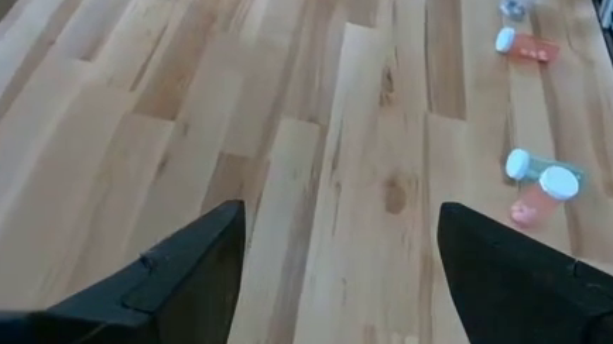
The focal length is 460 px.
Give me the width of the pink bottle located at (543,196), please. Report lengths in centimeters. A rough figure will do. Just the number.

3

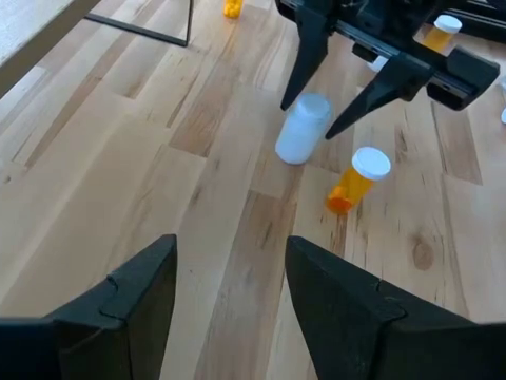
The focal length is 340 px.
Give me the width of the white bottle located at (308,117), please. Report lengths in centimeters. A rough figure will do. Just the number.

3

